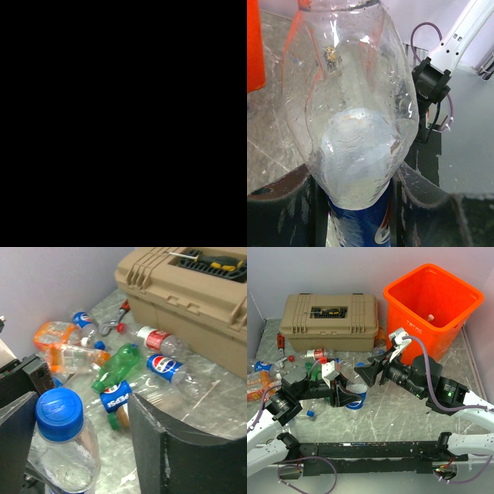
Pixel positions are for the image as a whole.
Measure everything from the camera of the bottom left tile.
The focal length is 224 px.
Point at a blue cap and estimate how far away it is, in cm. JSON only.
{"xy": [58, 414], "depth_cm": 13.1}
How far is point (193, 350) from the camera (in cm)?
57.9
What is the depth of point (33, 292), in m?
0.691
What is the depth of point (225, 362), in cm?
50.9
